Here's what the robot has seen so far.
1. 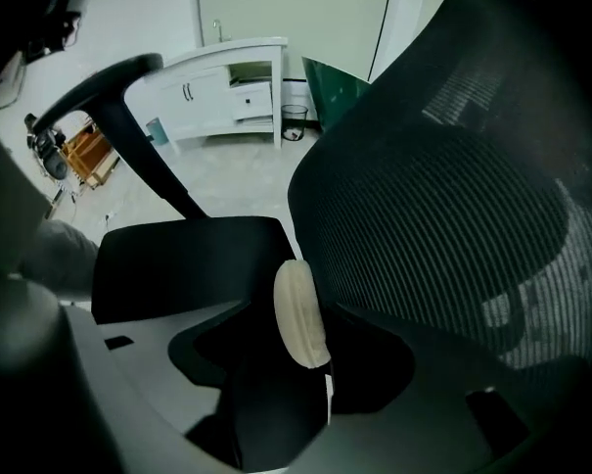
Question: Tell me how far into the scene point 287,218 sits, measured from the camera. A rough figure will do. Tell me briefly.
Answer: 85 cm or so.

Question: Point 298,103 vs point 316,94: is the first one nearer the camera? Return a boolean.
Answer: False

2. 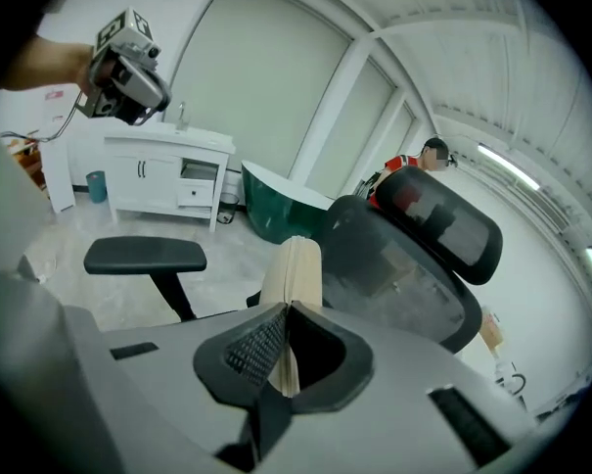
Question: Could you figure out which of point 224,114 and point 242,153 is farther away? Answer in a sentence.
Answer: That would be point 242,153.

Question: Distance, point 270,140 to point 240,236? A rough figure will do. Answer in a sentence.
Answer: I get 113 cm.

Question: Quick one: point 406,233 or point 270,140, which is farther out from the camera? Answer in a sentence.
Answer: The farther one is point 270,140.

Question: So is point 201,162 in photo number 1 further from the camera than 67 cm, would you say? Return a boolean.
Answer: True

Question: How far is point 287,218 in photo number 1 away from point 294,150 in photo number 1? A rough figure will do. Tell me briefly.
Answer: 66 cm or so.

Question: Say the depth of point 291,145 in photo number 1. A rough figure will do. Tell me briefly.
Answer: 113 cm.

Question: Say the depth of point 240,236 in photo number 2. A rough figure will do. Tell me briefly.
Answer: Maybe 146 cm.

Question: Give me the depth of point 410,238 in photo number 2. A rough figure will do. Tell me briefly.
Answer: About 33 cm from the camera.

